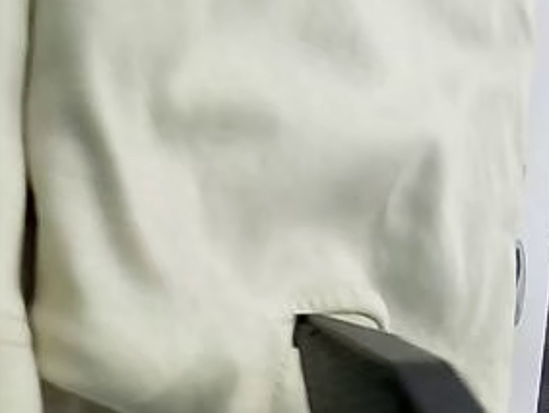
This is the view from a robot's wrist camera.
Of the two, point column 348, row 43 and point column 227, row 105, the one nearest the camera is point column 227, row 105.
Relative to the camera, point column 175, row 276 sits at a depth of 9.5 cm.
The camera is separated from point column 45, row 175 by 7.8 cm.
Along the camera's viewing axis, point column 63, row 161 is 8.0 cm out.
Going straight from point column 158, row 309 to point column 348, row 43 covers 10.7 cm.
